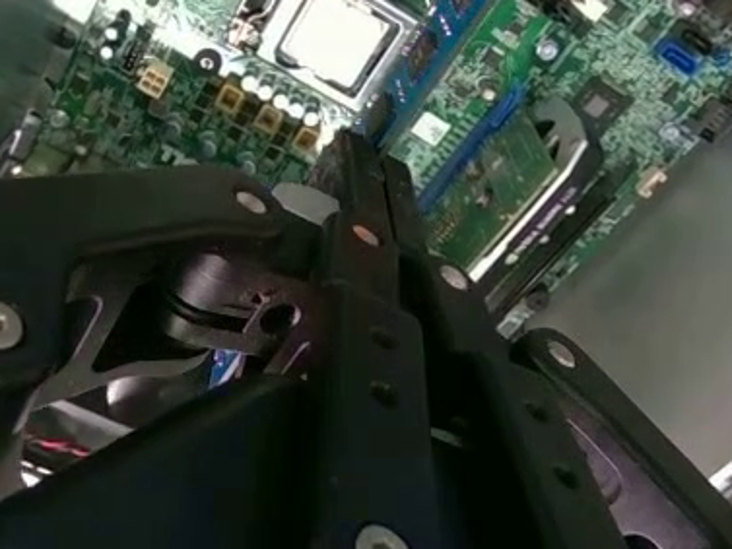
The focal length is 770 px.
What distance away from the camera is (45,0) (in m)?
0.24

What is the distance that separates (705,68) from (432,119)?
0.362 ft

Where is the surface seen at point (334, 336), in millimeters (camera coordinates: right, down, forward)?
(-4, 7, 92)

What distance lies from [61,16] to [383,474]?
0.27 meters

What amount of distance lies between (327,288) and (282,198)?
0.125ft

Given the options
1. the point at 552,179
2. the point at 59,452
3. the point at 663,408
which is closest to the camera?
the point at 59,452

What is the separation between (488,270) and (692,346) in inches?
3.19

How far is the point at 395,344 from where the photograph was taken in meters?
0.10

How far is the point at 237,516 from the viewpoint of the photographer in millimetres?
71

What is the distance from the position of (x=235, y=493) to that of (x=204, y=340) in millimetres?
45

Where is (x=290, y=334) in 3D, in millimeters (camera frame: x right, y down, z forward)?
(-11, 9, 113)

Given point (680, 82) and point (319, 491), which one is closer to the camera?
point (319, 491)

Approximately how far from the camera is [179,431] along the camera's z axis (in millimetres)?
76

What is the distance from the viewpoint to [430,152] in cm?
33.4

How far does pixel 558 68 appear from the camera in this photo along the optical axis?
1.029ft

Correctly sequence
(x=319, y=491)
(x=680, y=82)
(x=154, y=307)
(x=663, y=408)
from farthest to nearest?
(x=680, y=82) > (x=663, y=408) > (x=154, y=307) > (x=319, y=491)

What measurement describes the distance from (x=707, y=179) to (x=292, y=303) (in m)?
0.26

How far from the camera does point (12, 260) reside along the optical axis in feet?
0.26

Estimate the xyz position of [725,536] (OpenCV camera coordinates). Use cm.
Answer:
(4.5, 3.3, 10.2)

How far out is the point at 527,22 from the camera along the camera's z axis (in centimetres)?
30.2

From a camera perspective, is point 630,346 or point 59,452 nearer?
point 59,452

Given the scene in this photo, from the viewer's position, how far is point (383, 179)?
0.513 ft

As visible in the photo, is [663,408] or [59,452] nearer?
[59,452]
